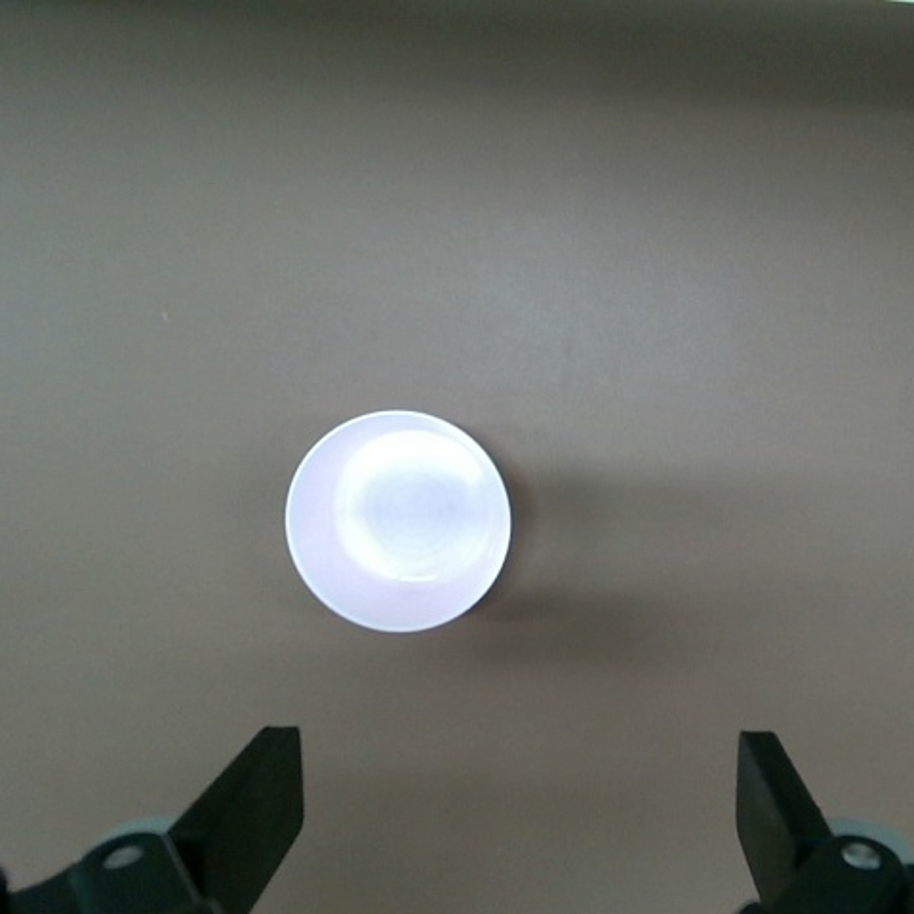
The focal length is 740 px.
Input: Does the white bowl located at column 397, row 513 appear on the right-hand side relative to the gripper?
Output: No.
